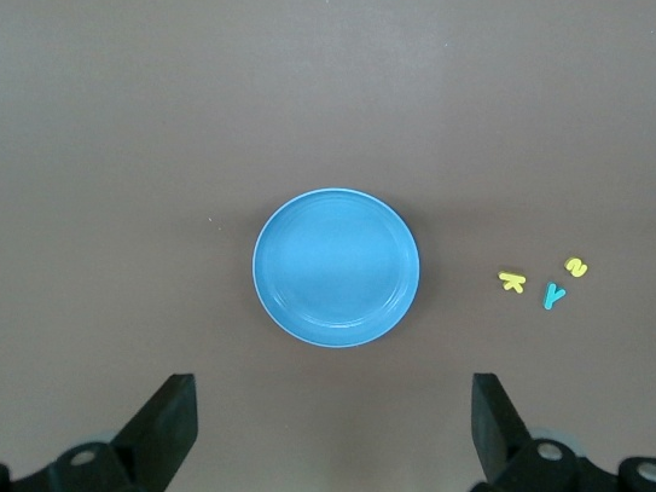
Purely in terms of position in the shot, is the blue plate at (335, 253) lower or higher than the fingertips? higher
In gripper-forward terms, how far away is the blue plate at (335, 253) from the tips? 409 mm
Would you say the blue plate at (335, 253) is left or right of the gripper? left
